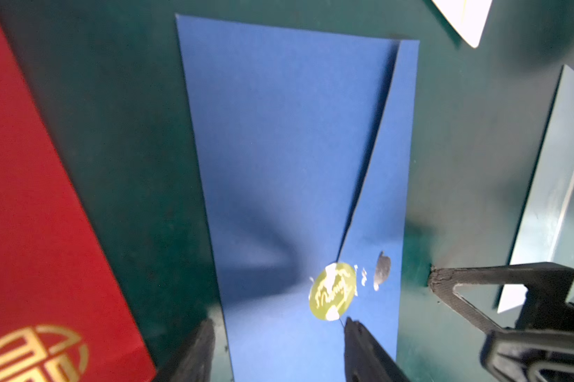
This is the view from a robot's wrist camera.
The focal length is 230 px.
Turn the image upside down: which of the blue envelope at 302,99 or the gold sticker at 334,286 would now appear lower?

The blue envelope.

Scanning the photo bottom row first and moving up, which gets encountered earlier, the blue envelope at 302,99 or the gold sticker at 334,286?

The gold sticker.

